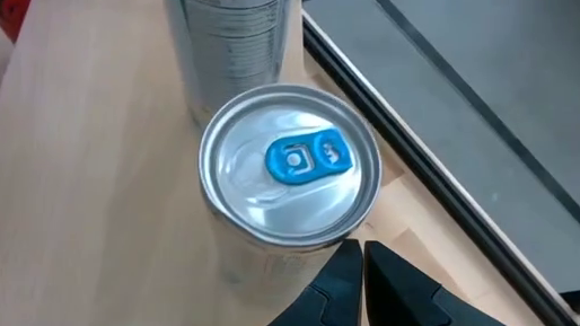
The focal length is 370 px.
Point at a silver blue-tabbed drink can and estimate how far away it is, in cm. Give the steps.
Position in the image: (289, 176)
Edges: (210, 206), (381, 168)
Apparent size = √((381 − 210)² + (206 − 168)²) = 175 px
Real size ≈ 5.0 cm
Distance from the camera = focal length × real size / apparent size = 370 × 5.0 / 175 = 10.6 cm
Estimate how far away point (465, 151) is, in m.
1.547
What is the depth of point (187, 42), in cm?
16.1
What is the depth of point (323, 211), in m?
0.105
